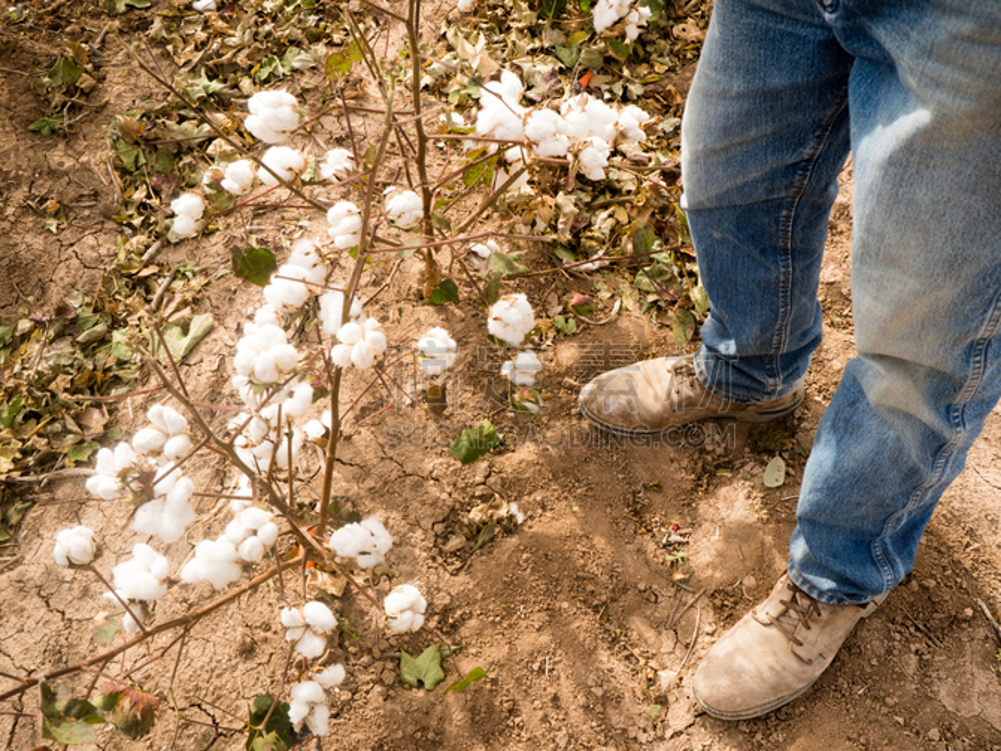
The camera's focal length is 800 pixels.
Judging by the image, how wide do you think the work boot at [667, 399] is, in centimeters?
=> I'd say 9.7 cm.
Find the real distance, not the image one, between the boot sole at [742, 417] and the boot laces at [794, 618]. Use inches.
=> Roughly 11.3 in.
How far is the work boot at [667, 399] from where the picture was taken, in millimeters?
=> 1072 mm from the camera.
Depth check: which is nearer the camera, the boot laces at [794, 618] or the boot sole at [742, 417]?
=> The boot laces sits closer.
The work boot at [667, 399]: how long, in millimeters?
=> around 295 mm
